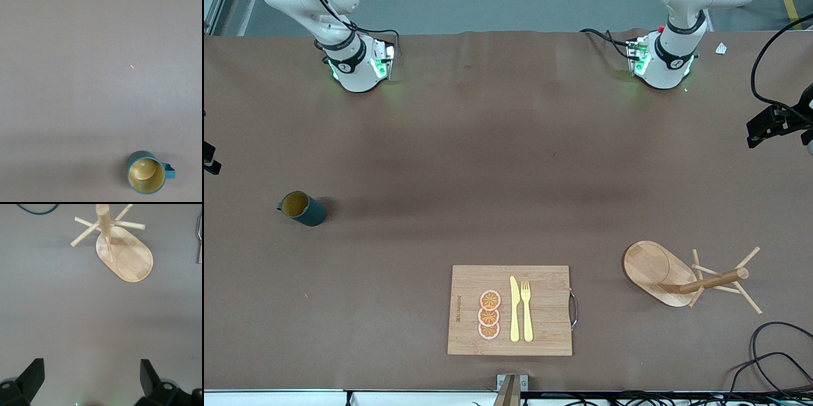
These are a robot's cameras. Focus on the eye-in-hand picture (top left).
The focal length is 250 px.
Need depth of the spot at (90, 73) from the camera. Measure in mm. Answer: About 631 millimeters from the camera.
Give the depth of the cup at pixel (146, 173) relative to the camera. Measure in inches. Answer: Its depth is about 23.9 inches.
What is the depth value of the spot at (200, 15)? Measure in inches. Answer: About 24.1 inches from the camera.
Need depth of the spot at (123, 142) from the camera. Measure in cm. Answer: I'd estimate 62.2 centimeters.
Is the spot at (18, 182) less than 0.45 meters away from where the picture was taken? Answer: No
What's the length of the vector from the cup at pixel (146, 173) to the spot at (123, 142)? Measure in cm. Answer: roughly 9.5 centimeters
